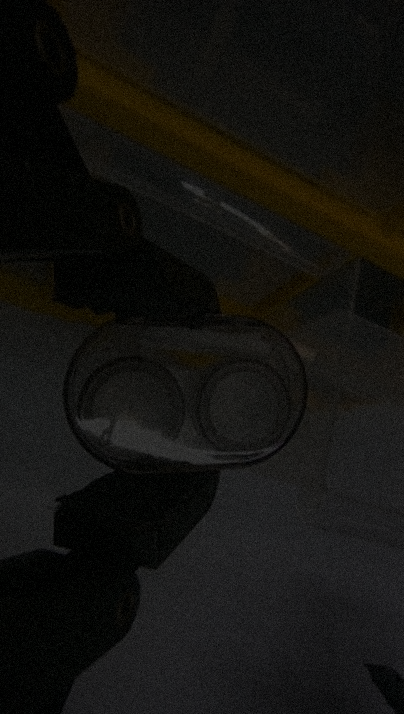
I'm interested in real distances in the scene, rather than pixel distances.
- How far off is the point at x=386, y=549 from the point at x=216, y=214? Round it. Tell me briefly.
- approx 37 centimetres
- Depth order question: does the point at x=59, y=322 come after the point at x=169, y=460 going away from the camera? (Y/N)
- Y
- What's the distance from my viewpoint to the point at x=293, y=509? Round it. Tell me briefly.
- Close to 33 centimetres.
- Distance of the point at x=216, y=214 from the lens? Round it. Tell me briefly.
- Roughly 14 centimetres.
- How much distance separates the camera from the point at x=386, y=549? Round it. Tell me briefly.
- Estimated at 36 centimetres.
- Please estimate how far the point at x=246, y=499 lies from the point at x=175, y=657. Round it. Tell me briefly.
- Somewhere around 13 centimetres.
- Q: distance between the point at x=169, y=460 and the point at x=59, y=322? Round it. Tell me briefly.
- It's about 24 centimetres.
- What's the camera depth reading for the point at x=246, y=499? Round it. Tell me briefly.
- Depth: 32 centimetres.
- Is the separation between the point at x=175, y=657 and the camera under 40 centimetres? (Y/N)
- Y
